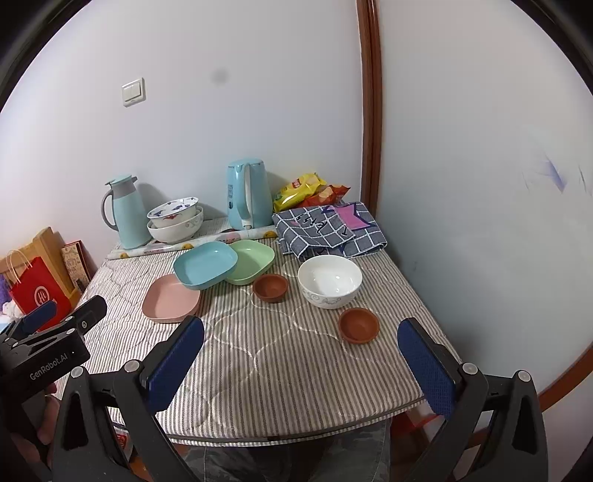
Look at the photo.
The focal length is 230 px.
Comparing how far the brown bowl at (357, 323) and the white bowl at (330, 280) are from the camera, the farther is the white bowl.
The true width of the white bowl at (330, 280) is 12.0 cm.
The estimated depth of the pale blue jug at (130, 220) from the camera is 58.7 cm.
